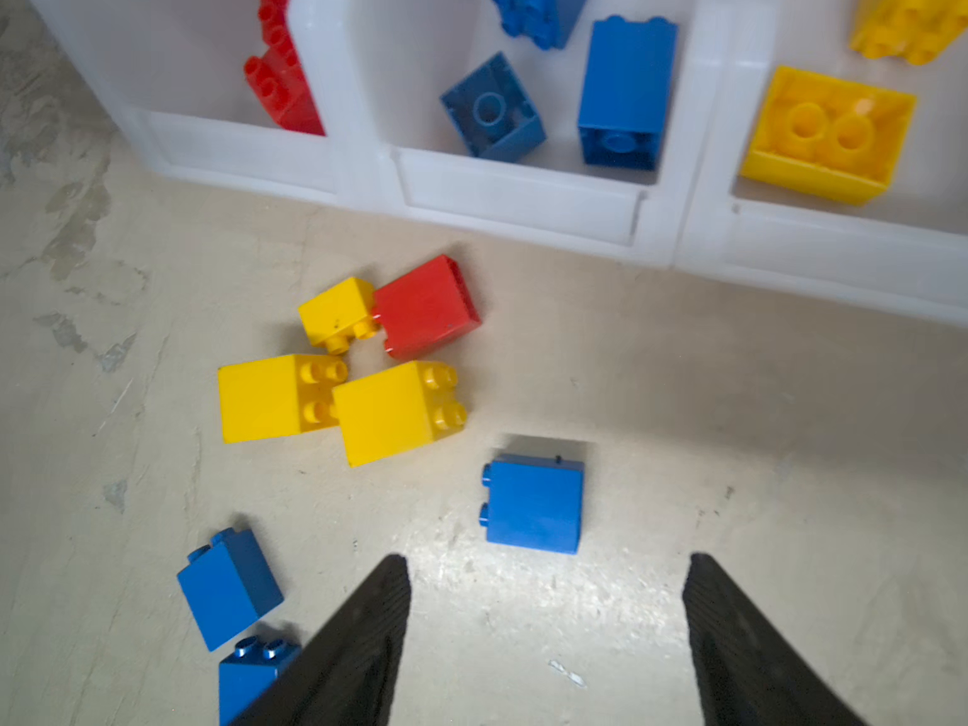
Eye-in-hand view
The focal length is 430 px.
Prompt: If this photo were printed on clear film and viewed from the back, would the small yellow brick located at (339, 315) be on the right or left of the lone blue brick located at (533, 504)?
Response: right

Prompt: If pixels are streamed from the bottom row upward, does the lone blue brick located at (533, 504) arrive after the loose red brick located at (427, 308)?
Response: no

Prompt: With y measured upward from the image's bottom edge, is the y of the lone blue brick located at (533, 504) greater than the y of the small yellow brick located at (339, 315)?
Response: no

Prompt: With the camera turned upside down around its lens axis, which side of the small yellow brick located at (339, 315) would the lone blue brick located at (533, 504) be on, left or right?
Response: left

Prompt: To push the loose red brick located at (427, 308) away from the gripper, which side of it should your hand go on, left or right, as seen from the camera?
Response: right

